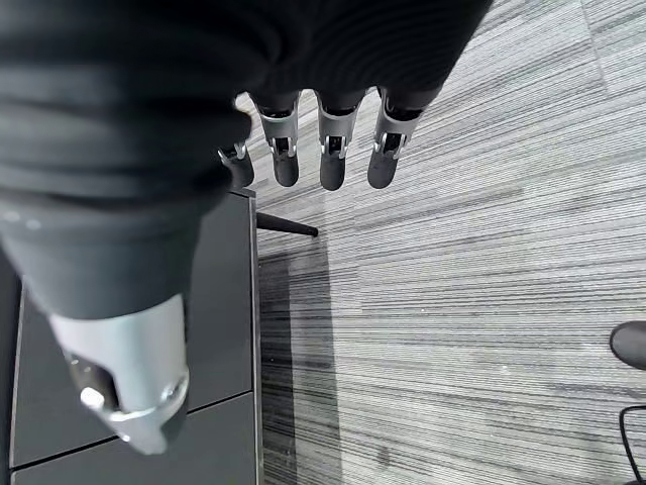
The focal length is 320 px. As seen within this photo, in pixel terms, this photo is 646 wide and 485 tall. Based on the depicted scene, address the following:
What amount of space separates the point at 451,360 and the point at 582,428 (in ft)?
0.65

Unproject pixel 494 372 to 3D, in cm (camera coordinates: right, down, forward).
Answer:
(31.8, 19.5, 54.7)

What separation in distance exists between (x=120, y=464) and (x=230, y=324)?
232mm

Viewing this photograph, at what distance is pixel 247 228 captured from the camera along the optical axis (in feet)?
2.01

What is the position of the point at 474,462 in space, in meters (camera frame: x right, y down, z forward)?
(0.287, 0.351, 0.549)

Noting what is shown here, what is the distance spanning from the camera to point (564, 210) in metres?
0.51

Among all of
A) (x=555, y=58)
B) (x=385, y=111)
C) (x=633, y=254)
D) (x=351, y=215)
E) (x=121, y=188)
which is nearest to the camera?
(x=121, y=188)

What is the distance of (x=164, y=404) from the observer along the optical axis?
0.08 m

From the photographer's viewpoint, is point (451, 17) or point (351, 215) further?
point (351, 215)

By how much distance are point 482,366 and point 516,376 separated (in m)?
0.05

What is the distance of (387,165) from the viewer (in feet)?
0.48

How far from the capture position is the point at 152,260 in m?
0.07

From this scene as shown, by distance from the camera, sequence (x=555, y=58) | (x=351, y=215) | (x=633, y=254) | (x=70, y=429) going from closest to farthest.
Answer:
1. (x=70, y=429)
2. (x=633, y=254)
3. (x=555, y=58)
4. (x=351, y=215)

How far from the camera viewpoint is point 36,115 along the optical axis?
0.05 metres

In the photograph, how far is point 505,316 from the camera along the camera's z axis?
54.7cm

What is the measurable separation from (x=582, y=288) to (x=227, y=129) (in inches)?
23.96

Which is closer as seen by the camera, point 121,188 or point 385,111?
point 121,188

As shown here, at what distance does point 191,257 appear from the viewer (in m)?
0.08

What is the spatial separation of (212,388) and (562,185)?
653 millimetres

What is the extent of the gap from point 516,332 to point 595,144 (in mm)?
319

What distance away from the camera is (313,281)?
0.82 metres

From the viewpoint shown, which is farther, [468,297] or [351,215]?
[351,215]

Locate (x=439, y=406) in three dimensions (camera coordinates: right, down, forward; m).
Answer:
(0.245, 0.277, 0.596)
